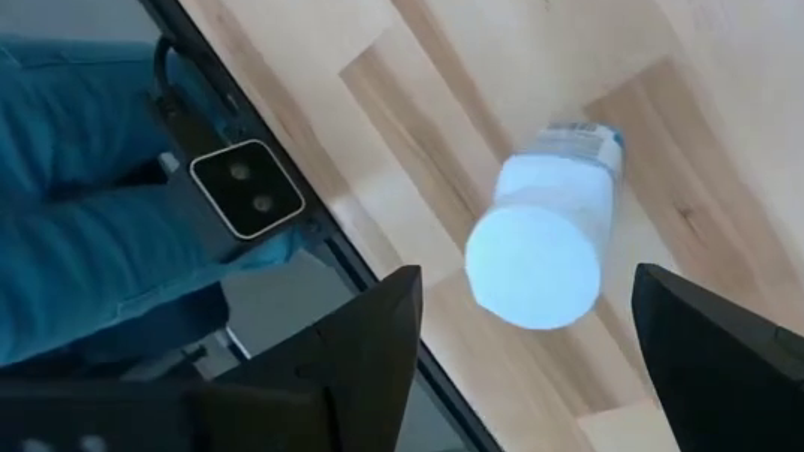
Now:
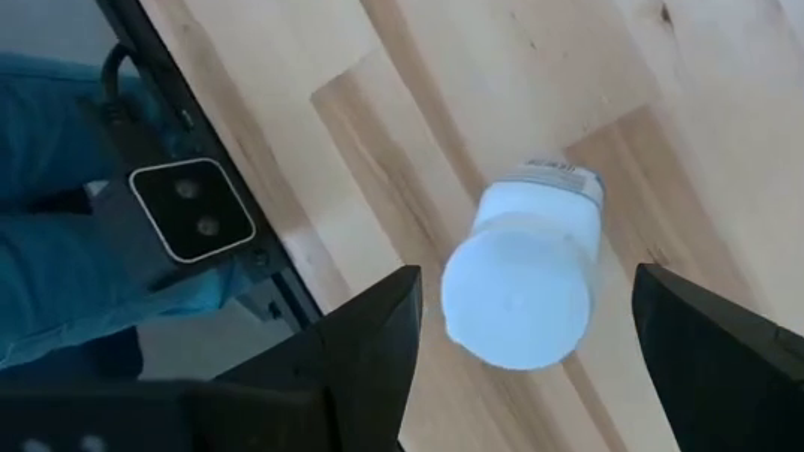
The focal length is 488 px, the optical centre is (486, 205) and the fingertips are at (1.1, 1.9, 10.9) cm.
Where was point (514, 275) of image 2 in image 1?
[531, 247]
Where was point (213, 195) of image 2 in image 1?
[263, 174]
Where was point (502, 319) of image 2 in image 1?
[523, 286]
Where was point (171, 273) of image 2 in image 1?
[236, 248]
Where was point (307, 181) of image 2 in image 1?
[346, 153]
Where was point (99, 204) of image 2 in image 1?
[171, 177]
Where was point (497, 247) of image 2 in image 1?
[515, 223]
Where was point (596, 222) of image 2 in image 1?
[610, 189]
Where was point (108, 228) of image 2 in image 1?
[180, 207]
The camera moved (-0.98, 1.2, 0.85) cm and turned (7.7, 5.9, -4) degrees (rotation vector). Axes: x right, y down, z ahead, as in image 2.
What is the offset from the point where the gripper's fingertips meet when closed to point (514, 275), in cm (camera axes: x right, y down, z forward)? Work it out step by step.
Same point in image 1: (531, 247)
Lens distortion: small
With the camera's turn undone = (531, 247) rotated by (-7.7, -5.9, 4) degrees = (476, 315)
Parallax in y = 315 - 275 = 40 px
Pixels from centre = 315 - 205 = 110 px
Depth = (focal length * move down - pixels from centre * move ahead) / parallax = (488 * 1.2 - 110 * 0.85) / 40 = (585.6 - 93.5) / 40 = 492.1 / 40 = 12.3 cm
Right of the camera = (x - centre x) * depth / focal length = (514 - 486) * 12.3 / 488 = 0.7 cm
Down from the camera = (y - centre y) * depth / focal length = (275 - 205) * 12.3 / 488 = 1.8 cm
From the fingertips = (right, down, depth) - fingertips = (0.7, 1.8, 12.3) - (1.1, 1.9, 10.9) = (-0.4, -0.1, 1.4) cm
Between the fingers? maybe
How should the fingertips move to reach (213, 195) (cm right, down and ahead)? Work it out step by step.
Same point in image 1: (263, 174)
Lens distortion: small
With the camera's turn undone = (263, 174) rotated by (-7.7, -5.9, 4) degrees = (200, 222)
Parallax in y = 222 - 195 = 27 px
Pixels from centre = 222 - 205 = 17 px
Depth = (focal length * move down - pixels from centre * move ahead) / parallax = (488 * 1.2 - 17 * 0.85) / 27 = (585.6 - 14.45) / 27 = 571.15 / 27 = 21.2 cm
Right of the camera = (x - centre x) * depth / focal length = (213 - 486) * 21.2 / 488 = -11.9 cm
Down from the camera = (y - centre y) * depth / focal length = (195 - 205) * 21.2 / 488 = -0.4 cm
From the fingertips = (right, down, depth) - fingertips = (-11.9, -0.4, 21.2) - (1.1, 1.9, 10.9) = (-13.0, -2.3, 10.3) cm
Between the fingers? no
